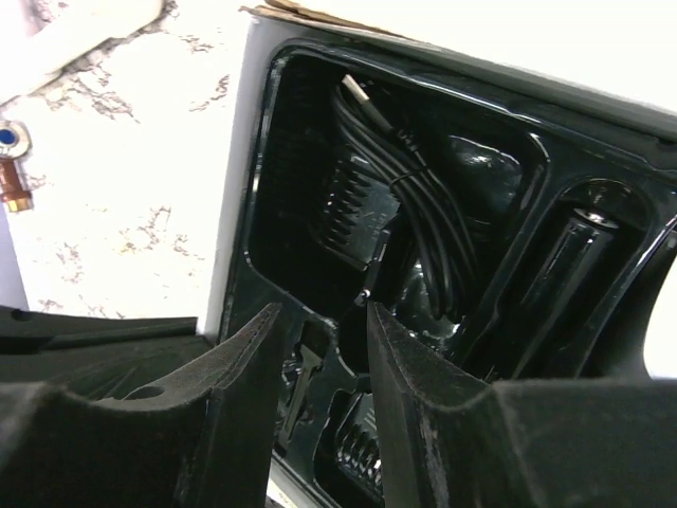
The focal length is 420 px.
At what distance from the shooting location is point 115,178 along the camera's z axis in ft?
1.15

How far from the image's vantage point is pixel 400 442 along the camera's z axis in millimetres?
62

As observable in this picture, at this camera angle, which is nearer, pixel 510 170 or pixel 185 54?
pixel 510 170

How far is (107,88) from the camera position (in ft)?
1.06

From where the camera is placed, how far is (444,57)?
111 mm

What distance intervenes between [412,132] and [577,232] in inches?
2.49

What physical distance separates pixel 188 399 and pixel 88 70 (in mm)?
367

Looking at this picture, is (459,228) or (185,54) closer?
(459,228)

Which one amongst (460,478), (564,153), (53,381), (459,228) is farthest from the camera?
(53,381)

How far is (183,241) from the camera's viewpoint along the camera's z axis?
0.31m

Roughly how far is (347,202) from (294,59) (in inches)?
2.33

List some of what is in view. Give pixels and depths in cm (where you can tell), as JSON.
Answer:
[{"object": "clipper", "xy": [571, 276], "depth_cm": 11.4}, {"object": "coiled cable", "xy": [412, 201]}]

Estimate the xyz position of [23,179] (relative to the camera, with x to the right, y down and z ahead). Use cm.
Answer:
(-36.8, -8.9, 47.6)

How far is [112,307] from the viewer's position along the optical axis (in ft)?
1.37

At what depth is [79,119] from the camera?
1.187ft

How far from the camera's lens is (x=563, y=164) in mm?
106

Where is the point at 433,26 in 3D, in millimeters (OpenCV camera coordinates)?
(24, -61, 109)

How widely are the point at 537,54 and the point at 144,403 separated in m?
0.11
